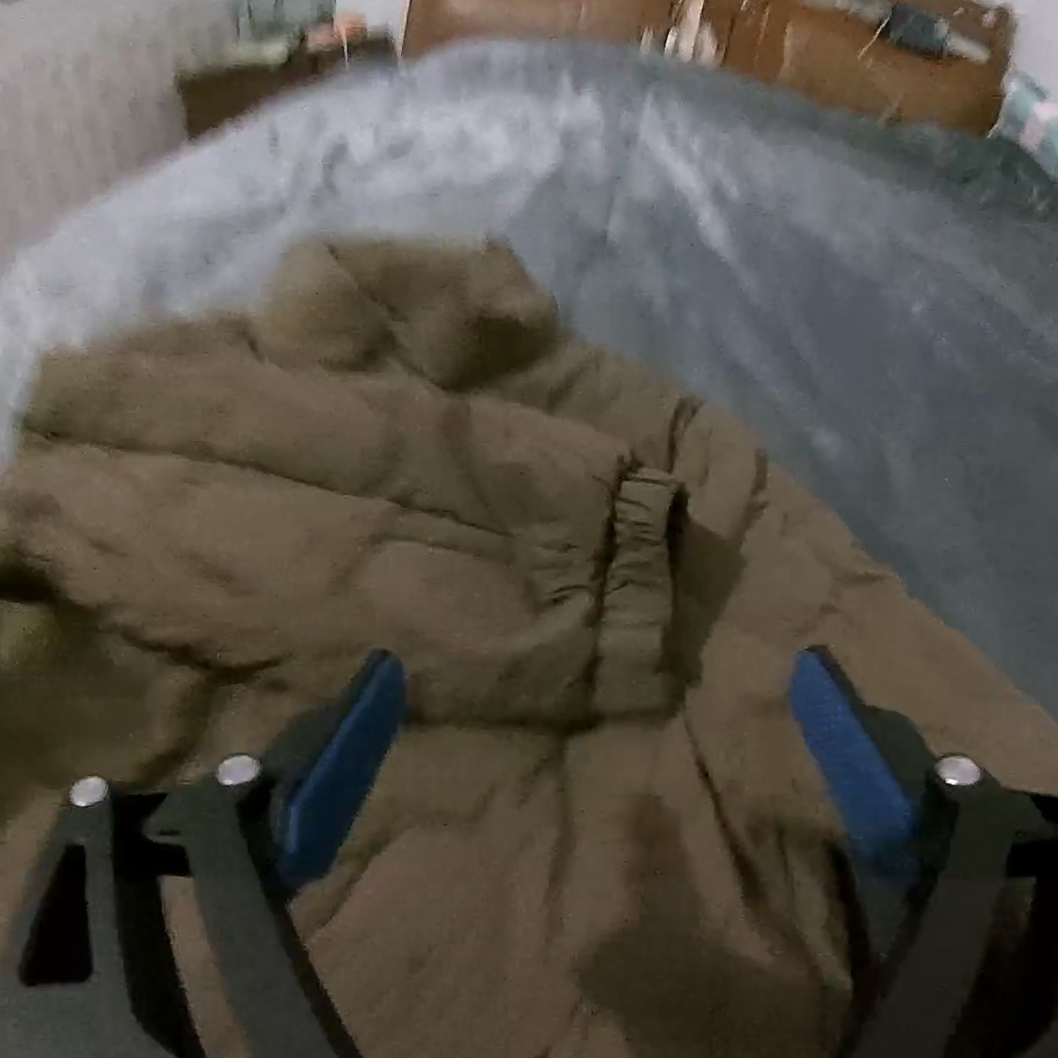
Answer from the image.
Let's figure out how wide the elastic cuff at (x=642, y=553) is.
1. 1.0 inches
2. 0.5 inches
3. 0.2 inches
1. 1.0 inches
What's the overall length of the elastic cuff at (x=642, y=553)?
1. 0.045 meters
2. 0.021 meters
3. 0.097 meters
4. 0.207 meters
3. 0.097 meters
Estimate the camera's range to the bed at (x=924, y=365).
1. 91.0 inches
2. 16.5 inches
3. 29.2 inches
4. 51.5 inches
2. 16.5 inches
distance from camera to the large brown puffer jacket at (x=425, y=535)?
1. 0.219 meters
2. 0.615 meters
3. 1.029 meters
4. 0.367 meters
1. 0.219 meters
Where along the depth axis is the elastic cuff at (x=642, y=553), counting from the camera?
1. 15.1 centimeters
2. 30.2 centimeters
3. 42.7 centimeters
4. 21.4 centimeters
4. 21.4 centimeters
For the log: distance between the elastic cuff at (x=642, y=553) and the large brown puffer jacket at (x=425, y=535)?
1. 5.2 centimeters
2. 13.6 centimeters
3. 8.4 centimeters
3. 8.4 centimeters
